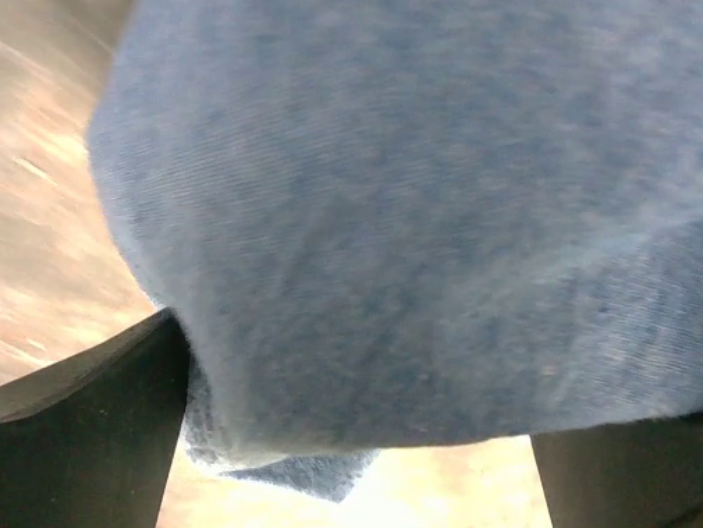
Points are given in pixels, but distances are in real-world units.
A straight line from the spot at x=188, y=194 to the spot at x=602, y=91 would be 7.2 cm long.
From the spot at x=347, y=127 to the spot at x=677, y=124 it is 5.1 cm.
The segment joining the spot at x=290, y=165 and the spot at x=103, y=308 has a length of 8.7 cm.
The spot at x=188, y=194 is at a depth of 10.0 cm.
The range from the camera to the spot at x=103, y=308 is 15.0 cm.
From where the picture was taken, the spot at x=347, y=127 is about 8.8 cm away.
The depth of the spot at x=478, y=240 is 8.8 cm.
